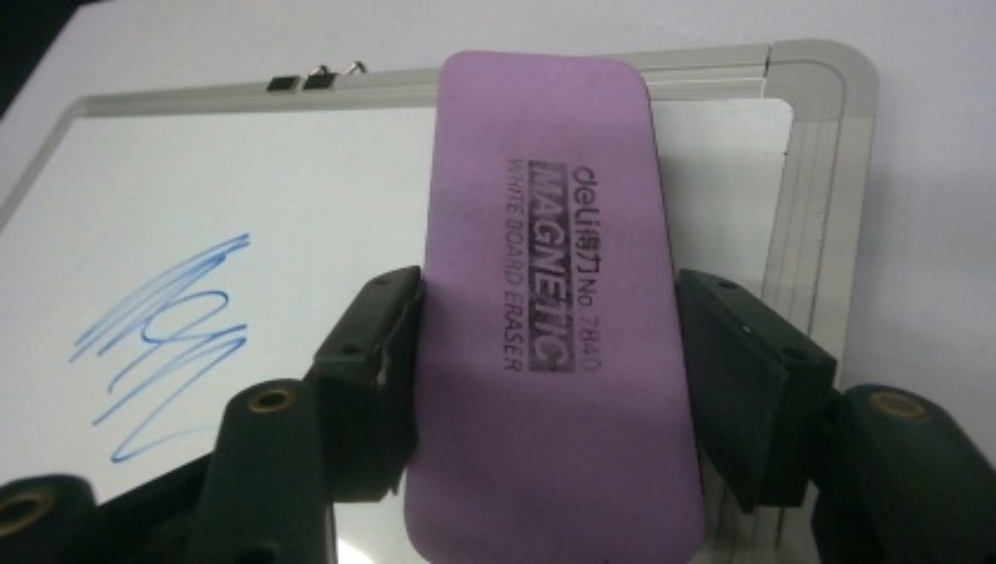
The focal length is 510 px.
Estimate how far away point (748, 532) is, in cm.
10.0
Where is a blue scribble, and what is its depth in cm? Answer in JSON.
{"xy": [189, 348], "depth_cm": 19.7}
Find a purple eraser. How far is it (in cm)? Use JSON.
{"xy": [555, 466], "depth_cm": 8.0}
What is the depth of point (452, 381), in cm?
8.5
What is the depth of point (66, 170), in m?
0.311
